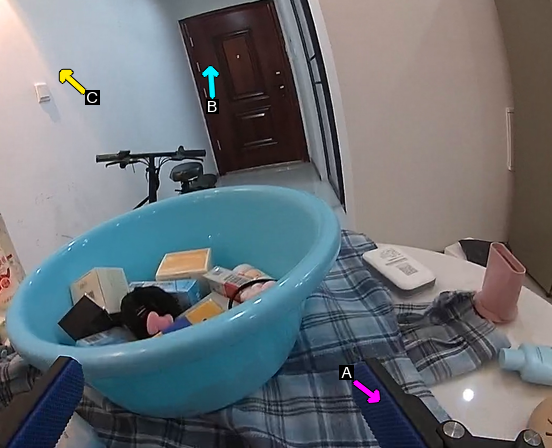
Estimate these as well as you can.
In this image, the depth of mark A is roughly 0.1 m.
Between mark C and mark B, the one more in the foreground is mark C.
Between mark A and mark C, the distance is 1.8 m.
